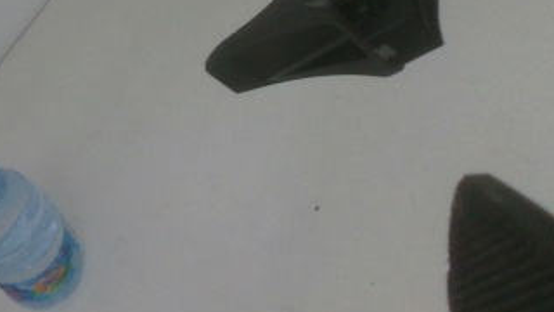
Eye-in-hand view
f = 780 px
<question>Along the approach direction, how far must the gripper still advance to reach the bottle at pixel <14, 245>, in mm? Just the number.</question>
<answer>324</answer>
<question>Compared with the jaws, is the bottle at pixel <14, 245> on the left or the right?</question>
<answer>left</answer>
